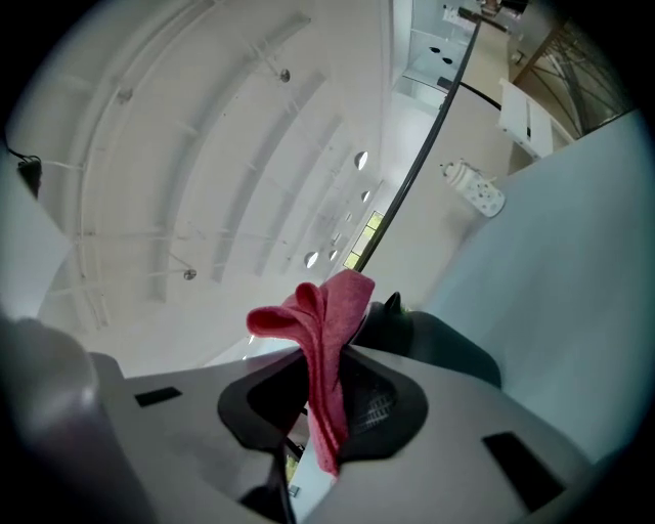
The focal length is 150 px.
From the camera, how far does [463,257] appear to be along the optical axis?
36.2cm

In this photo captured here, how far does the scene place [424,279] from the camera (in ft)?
1.468

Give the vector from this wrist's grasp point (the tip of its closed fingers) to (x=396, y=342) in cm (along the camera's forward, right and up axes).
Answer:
(3.4, 7.9, -2.2)

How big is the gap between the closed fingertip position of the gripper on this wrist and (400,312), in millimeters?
102

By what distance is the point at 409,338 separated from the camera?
0.135m

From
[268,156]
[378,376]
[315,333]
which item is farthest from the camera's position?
[268,156]

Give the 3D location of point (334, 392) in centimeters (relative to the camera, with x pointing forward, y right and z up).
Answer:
(8.8, 0.5, -8.4)

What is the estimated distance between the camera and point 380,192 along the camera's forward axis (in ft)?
17.076

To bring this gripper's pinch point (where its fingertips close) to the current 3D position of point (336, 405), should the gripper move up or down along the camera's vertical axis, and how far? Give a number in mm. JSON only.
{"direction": "down", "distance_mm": 41}

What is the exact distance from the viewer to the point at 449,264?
16.26 inches

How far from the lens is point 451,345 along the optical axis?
0.123m

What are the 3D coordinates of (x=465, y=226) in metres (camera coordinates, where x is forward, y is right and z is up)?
(0.391, 0.451, 0.137)

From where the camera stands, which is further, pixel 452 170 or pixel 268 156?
pixel 268 156

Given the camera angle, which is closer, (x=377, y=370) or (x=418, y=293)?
(x=377, y=370)

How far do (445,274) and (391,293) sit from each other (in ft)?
0.604

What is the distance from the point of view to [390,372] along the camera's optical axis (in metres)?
0.063

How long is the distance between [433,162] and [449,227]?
230mm

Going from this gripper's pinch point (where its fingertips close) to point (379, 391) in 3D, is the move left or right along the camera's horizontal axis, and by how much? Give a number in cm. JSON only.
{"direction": "right", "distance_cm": 3.3}

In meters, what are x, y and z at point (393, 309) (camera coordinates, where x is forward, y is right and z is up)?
(0.156, 0.072, -0.044)

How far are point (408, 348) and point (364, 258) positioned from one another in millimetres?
398

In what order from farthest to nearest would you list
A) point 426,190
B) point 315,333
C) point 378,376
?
point 426,190 → point 315,333 → point 378,376

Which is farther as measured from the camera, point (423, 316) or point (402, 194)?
point (402, 194)

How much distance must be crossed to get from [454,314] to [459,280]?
0.331 ft

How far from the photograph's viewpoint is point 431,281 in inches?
17.40

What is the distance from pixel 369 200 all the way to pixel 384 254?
19.008ft

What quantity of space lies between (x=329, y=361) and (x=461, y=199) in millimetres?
601

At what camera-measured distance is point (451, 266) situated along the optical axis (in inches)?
15.69
